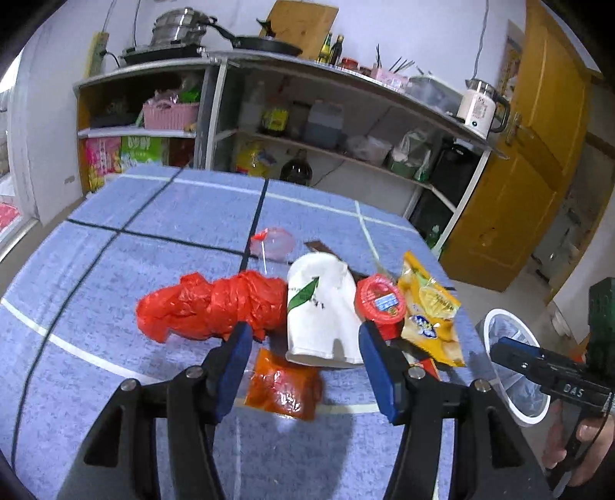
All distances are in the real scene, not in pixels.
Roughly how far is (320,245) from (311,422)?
210 mm

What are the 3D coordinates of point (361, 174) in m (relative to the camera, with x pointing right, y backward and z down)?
(0.306, -1.185, -0.481)

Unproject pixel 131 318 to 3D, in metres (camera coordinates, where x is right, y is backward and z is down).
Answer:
(-0.141, -0.151, 0.044)

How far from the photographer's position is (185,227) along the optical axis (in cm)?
25.5

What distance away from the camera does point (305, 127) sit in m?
0.92

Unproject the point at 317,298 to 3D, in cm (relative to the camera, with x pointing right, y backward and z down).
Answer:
(0.9, -15.7, 2.3)

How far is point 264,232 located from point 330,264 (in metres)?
0.08

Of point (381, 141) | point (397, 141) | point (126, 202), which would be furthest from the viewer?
point (397, 141)

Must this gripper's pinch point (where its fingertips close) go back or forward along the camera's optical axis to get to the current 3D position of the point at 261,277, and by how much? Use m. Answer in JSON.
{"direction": "forward", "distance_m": 0.030}

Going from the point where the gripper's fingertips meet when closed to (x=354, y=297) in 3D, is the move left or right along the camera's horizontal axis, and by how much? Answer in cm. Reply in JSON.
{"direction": "right", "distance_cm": 4.0}

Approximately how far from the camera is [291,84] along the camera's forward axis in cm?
82.4

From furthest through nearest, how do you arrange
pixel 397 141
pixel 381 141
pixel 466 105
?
pixel 397 141 → pixel 381 141 → pixel 466 105

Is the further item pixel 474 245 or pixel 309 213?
pixel 474 245

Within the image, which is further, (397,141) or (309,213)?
(397,141)

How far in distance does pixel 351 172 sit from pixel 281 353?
1.19m

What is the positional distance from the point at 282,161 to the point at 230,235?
0.93 metres

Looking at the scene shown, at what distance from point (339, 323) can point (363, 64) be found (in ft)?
3.89

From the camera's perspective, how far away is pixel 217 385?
0.224 ft

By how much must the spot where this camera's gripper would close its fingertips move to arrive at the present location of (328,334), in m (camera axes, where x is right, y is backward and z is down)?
(0.016, -0.013, 0.010)

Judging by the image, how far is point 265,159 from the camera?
40.14 inches

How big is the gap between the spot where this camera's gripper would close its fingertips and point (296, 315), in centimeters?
0.9

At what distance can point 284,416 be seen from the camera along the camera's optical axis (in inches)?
5.33

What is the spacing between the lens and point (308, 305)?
14.7cm

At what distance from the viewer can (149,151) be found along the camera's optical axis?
723 mm

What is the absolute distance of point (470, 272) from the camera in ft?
3.65

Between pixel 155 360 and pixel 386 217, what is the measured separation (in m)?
0.42

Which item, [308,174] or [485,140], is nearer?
[485,140]
